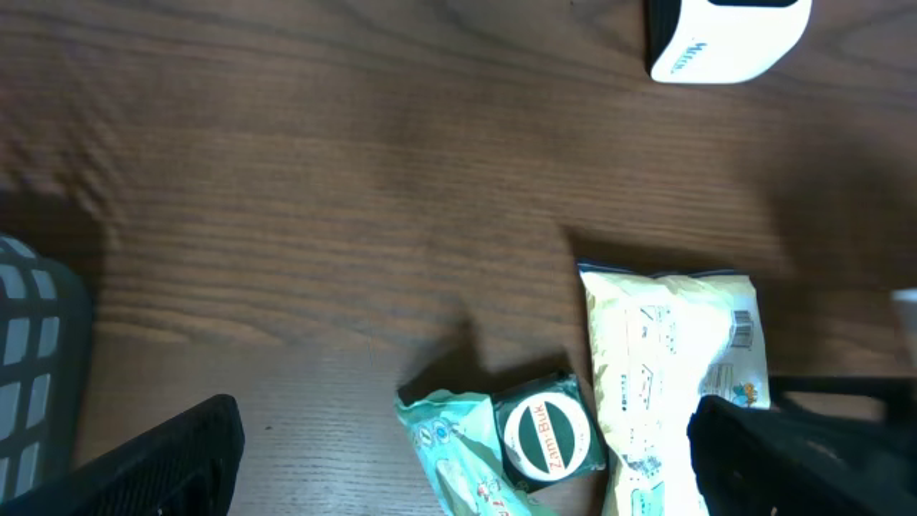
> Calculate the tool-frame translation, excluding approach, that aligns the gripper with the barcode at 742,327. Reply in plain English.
Move the gripper 17.8 cm to the right and 9.6 cm down.
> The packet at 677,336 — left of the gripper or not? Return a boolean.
False
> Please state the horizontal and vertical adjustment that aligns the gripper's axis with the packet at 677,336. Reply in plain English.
To center the packet at 677,336 on the tool axis, the gripper moves 12.8 cm to the right and 9.0 cm down.
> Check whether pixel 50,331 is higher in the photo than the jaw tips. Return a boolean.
True.
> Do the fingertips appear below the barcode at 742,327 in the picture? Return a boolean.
True.
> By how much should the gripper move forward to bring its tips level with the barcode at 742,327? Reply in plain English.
17.3 cm in the pointing direction.
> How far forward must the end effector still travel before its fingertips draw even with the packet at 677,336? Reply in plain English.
Close to 15.7 cm.
